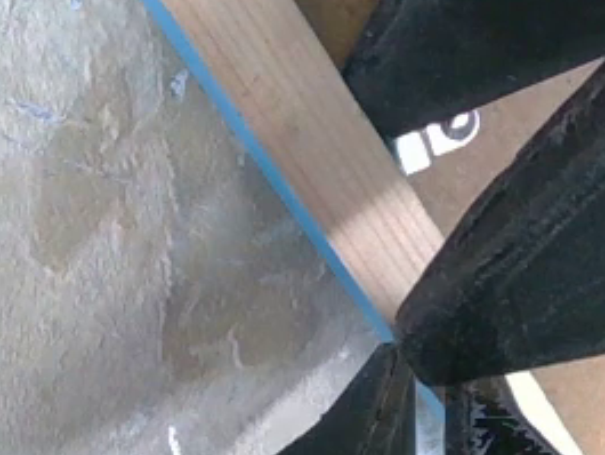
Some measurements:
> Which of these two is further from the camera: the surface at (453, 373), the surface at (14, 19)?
The surface at (14, 19).
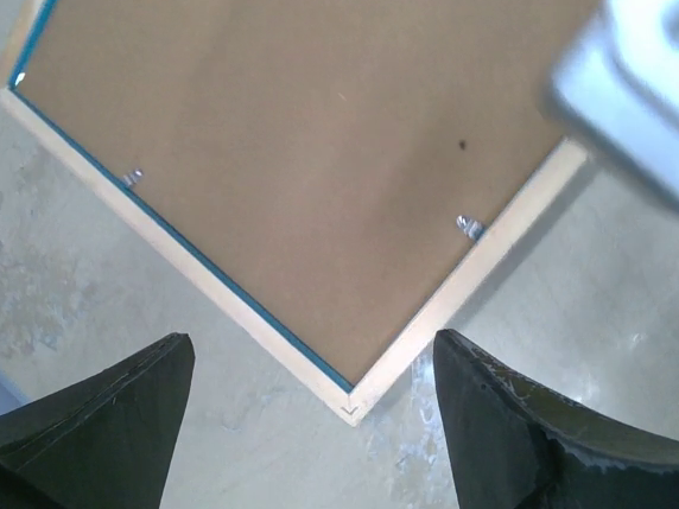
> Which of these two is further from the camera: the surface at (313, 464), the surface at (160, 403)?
The surface at (313, 464).
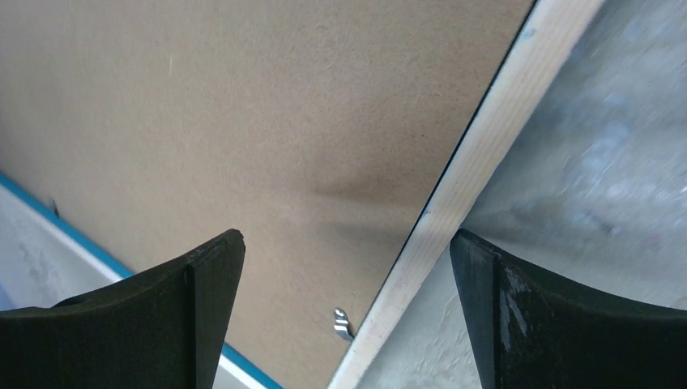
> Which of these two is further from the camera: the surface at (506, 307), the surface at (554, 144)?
The surface at (554, 144).
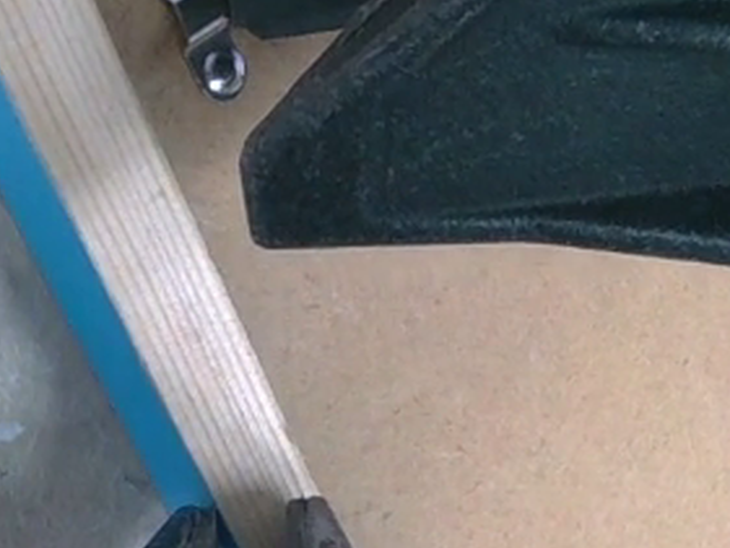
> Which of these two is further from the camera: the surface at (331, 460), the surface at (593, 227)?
The surface at (331, 460).
